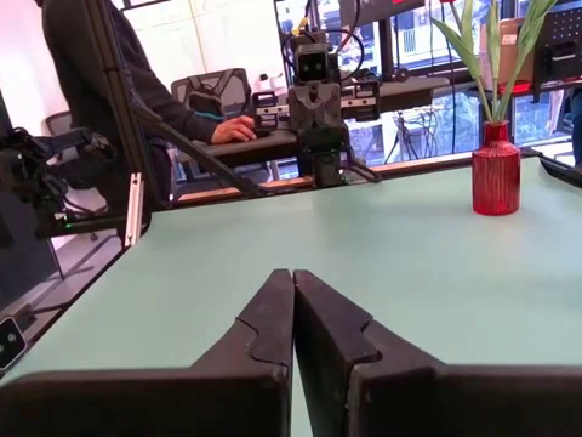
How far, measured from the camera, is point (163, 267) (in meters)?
0.570

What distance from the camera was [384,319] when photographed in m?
0.387

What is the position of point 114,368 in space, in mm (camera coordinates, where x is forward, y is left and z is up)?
(368, 171, -145)

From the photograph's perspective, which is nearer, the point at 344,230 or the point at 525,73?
the point at 344,230

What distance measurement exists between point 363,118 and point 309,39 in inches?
5.95

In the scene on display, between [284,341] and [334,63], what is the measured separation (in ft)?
1.893

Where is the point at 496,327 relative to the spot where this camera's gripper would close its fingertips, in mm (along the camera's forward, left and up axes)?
(246, -177, -76)

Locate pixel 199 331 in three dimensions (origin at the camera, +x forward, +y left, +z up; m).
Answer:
(0.408, 0.097, -0.119)

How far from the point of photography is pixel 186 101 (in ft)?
7.388

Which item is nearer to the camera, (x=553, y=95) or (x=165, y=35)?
(x=553, y=95)

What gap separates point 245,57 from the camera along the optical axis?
314.4cm

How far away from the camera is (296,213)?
697mm

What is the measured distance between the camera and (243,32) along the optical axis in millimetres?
3090

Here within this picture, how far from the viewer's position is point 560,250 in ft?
1.504

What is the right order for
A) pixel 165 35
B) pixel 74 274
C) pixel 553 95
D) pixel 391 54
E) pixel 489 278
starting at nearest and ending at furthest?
pixel 489 278 → pixel 391 54 → pixel 553 95 → pixel 74 274 → pixel 165 35

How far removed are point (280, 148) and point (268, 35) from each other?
7.806 ft

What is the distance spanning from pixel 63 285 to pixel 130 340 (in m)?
2.617

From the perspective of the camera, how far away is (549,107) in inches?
101.07

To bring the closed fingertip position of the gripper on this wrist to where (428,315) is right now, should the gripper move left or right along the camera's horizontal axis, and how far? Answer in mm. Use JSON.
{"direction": "right", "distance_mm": 128}

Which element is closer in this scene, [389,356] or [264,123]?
[389,356]

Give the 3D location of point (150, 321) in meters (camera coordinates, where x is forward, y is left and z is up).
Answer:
(0.440, 0.162, -0.118)

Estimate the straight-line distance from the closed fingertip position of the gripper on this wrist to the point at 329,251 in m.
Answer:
0.436

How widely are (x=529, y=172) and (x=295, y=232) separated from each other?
0.425 m

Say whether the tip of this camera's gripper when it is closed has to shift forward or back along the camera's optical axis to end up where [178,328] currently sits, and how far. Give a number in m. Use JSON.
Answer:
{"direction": "forward", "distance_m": 0.311}

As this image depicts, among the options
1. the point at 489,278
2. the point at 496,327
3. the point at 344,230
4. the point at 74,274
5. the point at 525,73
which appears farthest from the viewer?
the point at 74,274

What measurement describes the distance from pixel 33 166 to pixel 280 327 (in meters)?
0.899

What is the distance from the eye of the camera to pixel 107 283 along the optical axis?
0.549 m
